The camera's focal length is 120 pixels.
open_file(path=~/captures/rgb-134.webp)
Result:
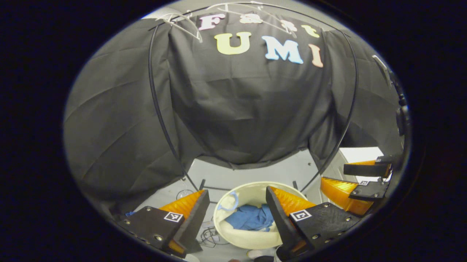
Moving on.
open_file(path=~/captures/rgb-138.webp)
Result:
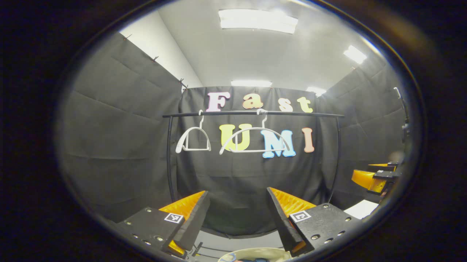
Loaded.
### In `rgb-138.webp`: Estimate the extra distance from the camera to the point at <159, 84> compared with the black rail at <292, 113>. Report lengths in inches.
About 20.5 inches

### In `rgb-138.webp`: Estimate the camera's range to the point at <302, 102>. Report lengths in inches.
About 45.1 inches

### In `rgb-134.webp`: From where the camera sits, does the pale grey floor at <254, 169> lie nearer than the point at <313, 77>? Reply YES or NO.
NO

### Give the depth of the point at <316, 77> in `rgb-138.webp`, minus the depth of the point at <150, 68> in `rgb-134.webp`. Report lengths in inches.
65.9 inches

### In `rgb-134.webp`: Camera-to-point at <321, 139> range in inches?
About 34.2 inches

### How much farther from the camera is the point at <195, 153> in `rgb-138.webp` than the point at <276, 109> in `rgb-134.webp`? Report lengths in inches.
8.8 inches

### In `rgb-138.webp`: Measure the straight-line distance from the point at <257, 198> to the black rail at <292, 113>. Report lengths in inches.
About 31.2 inches

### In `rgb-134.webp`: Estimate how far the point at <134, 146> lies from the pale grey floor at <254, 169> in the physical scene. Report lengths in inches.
About 41.1 inches

